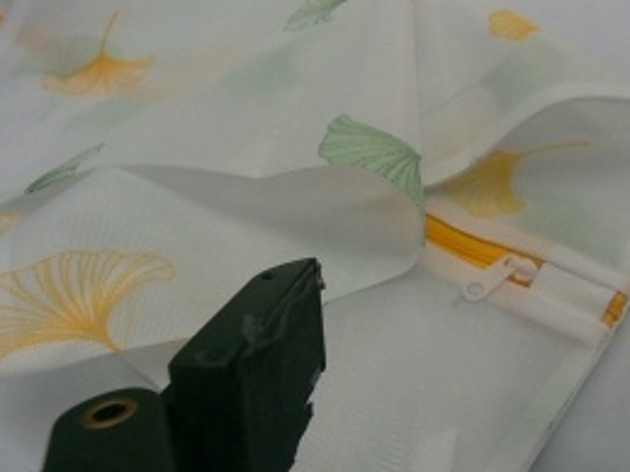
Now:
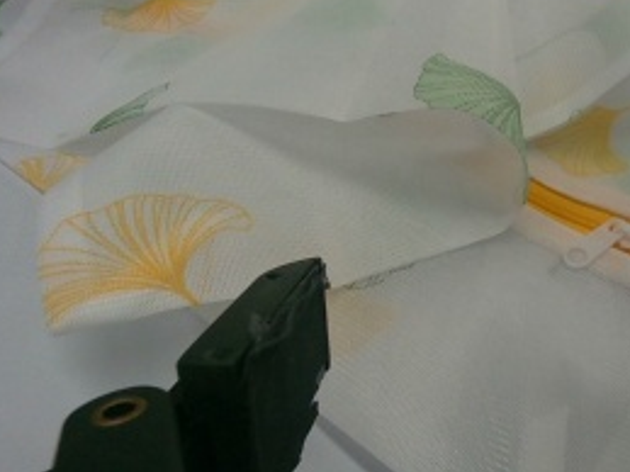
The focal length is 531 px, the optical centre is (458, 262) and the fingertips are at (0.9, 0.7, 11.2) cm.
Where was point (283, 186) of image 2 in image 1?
[203, 237]
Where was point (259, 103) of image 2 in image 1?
[180, 163]
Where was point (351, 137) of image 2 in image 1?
[267, 192]
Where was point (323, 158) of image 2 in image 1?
[240, 210]
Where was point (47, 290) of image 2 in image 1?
out of view
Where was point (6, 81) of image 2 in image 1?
out of view
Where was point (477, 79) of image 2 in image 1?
[376, 136]
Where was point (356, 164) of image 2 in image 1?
[273, 216]
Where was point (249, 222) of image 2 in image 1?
[172, 273]
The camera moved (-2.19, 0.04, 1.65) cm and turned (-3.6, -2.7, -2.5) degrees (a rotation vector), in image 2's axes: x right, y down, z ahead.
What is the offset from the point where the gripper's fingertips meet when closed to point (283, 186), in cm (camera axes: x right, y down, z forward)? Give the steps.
Same point in image 1: (203, 237)
Lens distortion: small
Without the rotation = (203, 237) rotated by (3.6, 2.7, 2.5) degrees = (234, 194)
Shift in x = 234 - 283 = -49 px
Pixels from centre = 234 - 458 = -224 px
Depth = (focal length · move right - pixels from centre · move ahead) / shift = (531 · (-2.19) - (-224) · 1.65) / (-49) = (-1162.89 - (-369.6)) / (-49) = -793.29 / (-49) = 16.2 cm
Right of the camera = (x - centre x) · depth / focal length = (283 - 458) · 16.2 / 531 = -5.3 cm
Down from the camera = (y - centre y) · depth / focal length = (186 - 262) · 16.2 / 531 = -2.3 cm
From the fingertips = (right, down, depth) - fingertips = (-5.3, -2.3, 16.2) - (0.9, 0.7, 11.2) = (-6.2, -3.0, 5.0) cm
Between the fingers? no
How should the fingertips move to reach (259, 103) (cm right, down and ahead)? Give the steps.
Same point in image 1: (180, 163)
Lens distortion: small
Without the rotation = (180, 163) rotated by (3.6, 2.7, 2.5) degrees = (213, 119)
Shift in x = 213 - 259 = -46 px
Pixels from centre = 213 - 458 = -245 px
Depth = (focal length · move right - pixels from centre · move ahead) / shift = (531 · (-2.19) - (-245) · 1.65) / (-46) = (-1162.89 - (-404.25)) / (-46) = -758.64 / (-46) = 16.5 cm
Right of the camera = (x - centre x) · depth / focal length = (259 - 458) · 16.5 / 531 = -6.2 cm
Down from the camera = (y - centre y) · depth / focal length = (103 - 262) · 16.5 / 531 = -4.9 cm
From the fingertips = (right, down, depth) - fingertips = (-6.2, -4.9, 16.5) - (0.9, 0.7, 11.2) = (-7.1, -5.6, 5.3) cm
Between the fingers? no
